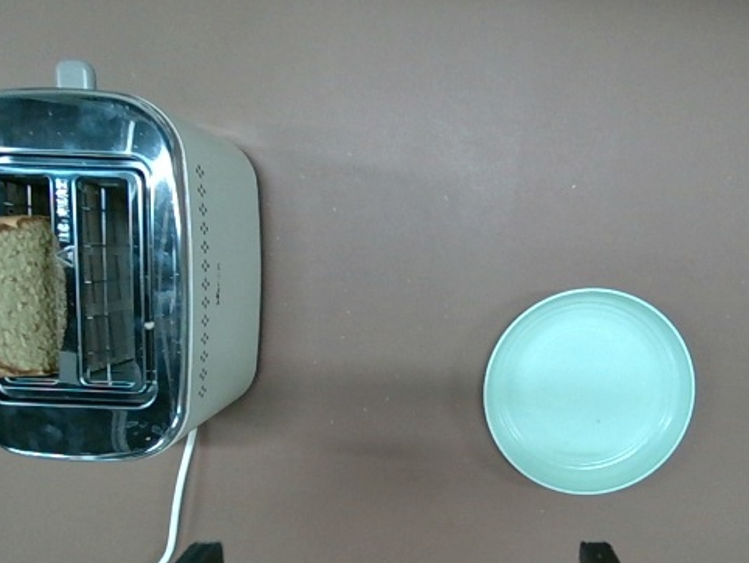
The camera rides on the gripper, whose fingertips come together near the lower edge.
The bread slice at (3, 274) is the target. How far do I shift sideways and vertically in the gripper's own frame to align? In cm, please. It's 26.4 cm left and 7.7 cm up in the gripper's frame.
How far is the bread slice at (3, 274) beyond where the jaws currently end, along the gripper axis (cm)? Approx. 21.7 cm.
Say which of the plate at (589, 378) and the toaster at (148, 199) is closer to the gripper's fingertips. The toaster is nearest.
